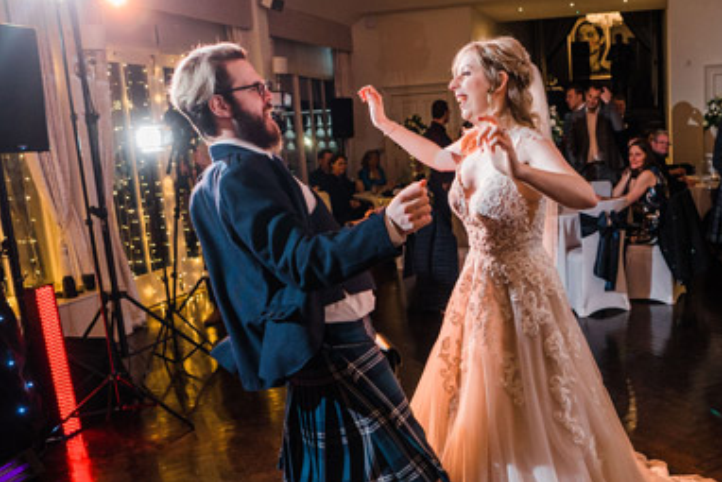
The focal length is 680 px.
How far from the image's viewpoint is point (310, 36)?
1068cm

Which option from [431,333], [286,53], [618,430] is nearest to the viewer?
[618,430]

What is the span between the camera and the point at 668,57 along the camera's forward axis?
10.2 metres

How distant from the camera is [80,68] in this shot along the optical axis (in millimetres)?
4558

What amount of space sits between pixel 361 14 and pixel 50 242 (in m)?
7.30

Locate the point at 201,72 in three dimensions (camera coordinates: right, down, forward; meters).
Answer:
(-0.36, -0.40, 1.78)

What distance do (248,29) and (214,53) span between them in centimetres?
772

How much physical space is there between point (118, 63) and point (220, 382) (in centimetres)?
397

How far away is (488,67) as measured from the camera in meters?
2.01

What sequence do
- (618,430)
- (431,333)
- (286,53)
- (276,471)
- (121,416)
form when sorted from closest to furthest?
(618,430) → (276,471) → (121,416) → (431,333) → (286,53)

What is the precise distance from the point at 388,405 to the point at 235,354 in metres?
0.40

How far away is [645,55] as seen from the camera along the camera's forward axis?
1206 centimetres

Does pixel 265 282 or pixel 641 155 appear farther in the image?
pixel 641 155

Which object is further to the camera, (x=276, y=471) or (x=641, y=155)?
(x=641, y=155)

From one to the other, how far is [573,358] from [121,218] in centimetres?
609

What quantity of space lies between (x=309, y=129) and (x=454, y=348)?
9465mm

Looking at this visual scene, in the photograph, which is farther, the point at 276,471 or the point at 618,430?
the point at 276,471

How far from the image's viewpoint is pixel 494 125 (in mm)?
1737

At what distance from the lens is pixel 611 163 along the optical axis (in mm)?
6100

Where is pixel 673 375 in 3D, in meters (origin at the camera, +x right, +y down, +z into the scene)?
(1.86, 0.80, 3.77)

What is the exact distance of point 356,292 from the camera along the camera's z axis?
72.0 inches

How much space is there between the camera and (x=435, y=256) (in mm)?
5610

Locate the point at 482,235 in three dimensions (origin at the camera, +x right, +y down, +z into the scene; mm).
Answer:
(373, -16, 2014)
